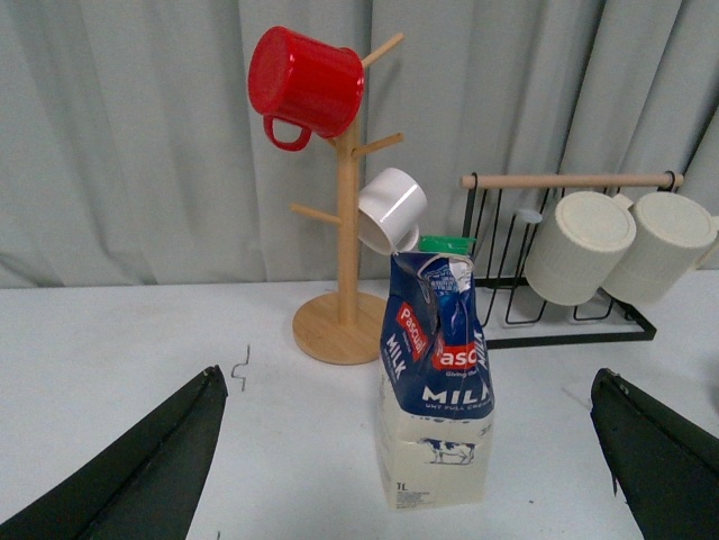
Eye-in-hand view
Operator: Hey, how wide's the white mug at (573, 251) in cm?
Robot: 7.5 centimetres
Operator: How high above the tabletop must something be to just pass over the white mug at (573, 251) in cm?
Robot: 16.8 centimetres
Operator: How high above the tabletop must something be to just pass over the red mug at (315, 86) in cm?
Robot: 30.6 centimetres
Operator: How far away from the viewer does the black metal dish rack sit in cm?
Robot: 60.4 centimetres
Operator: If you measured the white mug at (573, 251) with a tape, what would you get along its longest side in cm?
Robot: 12.2 centimetres
